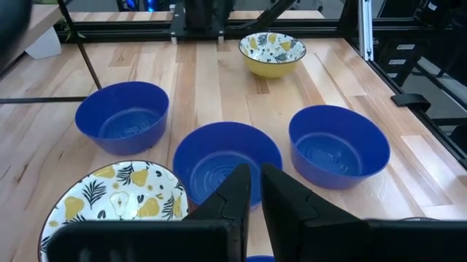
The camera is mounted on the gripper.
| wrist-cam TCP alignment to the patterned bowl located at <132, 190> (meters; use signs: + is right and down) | (-0.13, 0.09) |
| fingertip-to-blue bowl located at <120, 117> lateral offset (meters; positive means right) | -0.20 |
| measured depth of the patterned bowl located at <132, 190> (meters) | 0.26 |
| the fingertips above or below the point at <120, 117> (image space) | below |
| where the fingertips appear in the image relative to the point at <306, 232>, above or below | above |
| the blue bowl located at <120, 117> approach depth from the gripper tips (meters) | 0.27 |
